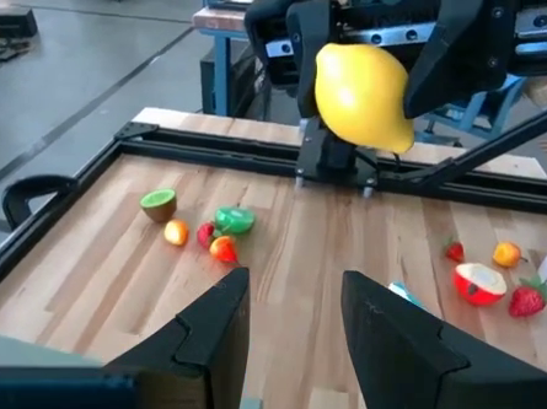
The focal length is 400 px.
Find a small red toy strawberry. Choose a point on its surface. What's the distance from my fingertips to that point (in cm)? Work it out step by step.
Where the fingertips would meet: pixel (296, 293), depth ~ 11.0 cm
Small red toy strawberry: pixel (531, 296), depth ~ 43.5 cm
Forward = object depth - fingertip depth = 43.5 - 11.0 = 32.5 cm
Right of the fingertips ~ 29.1 cm
Down from the fingertips ~ 6.1 cm
Straight-line distance = sqrt(forward**2 + right**2 + down**2) = sqrt(32.5**2 + 29.1**2 + 6.1**2) = 44.0 cm
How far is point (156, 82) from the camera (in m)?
3.249
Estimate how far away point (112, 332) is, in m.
0.409
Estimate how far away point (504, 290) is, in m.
0.437
